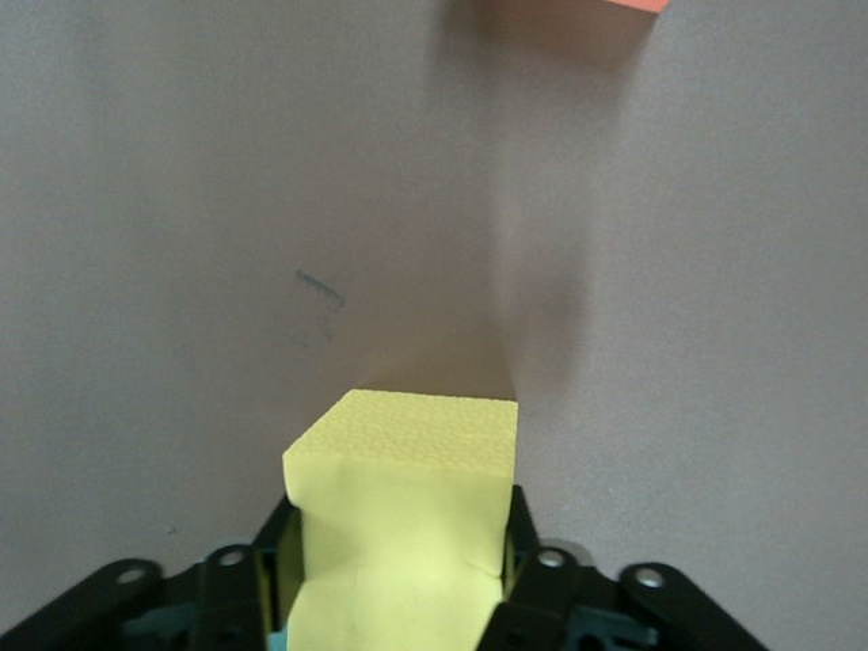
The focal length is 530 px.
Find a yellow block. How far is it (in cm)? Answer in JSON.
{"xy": [399, 478], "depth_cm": 12.7}
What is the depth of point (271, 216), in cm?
18.3
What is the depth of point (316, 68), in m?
0.172
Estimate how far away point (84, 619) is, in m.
0.094
